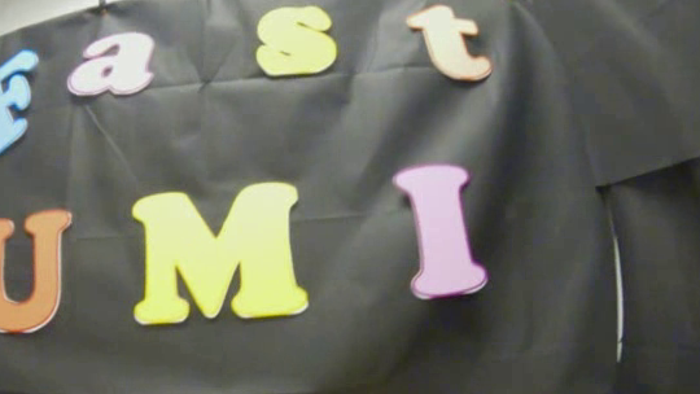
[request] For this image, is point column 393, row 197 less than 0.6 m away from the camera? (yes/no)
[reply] No
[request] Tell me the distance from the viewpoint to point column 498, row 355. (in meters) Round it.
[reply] Approximately 0.76 m.
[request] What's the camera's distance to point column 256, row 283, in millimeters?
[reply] Looks like 771 mm.
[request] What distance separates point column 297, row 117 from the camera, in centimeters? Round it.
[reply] The camera is 90 cm from point column 297, row 117.
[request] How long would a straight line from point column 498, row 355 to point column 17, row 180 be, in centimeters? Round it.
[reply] Roughly 118 cm.
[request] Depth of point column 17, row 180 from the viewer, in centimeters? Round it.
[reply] 76 cm.
